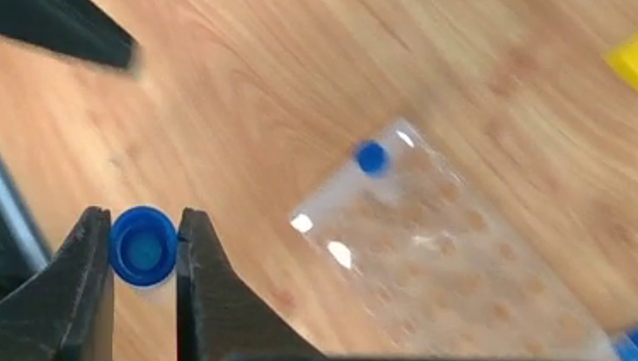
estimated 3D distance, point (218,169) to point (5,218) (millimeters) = 161
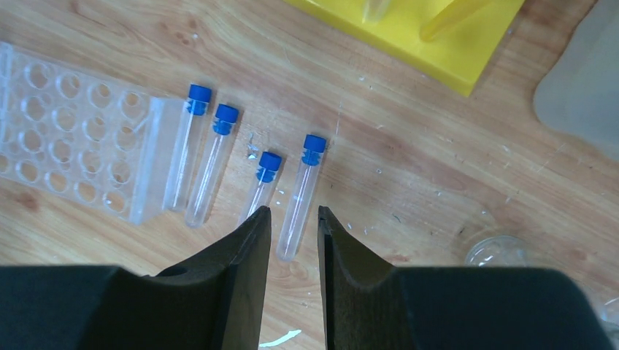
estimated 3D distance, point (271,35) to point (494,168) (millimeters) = 155
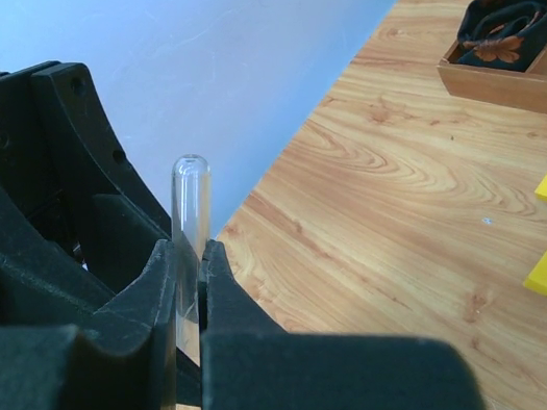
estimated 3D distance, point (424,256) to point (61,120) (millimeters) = 371
